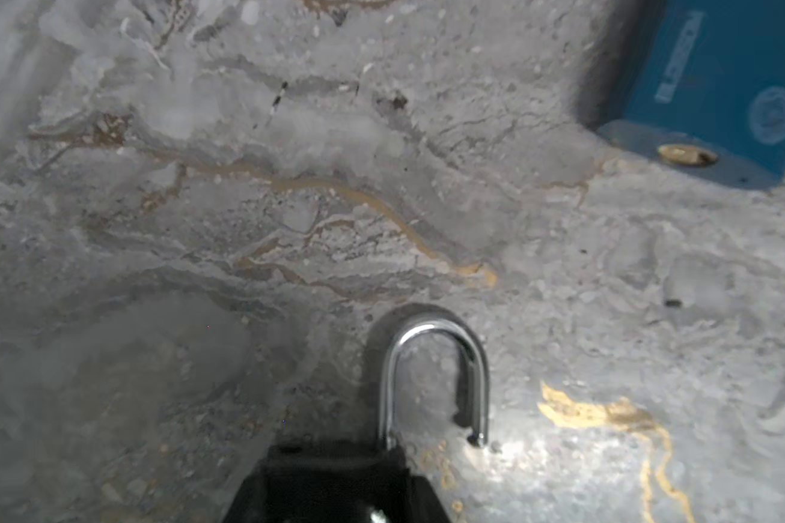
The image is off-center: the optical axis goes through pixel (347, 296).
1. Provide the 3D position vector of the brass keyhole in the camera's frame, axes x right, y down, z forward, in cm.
(7.5, -2.5, 8.8)
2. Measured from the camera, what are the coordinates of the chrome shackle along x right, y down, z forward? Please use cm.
(1.2, 2.5, 9.9)
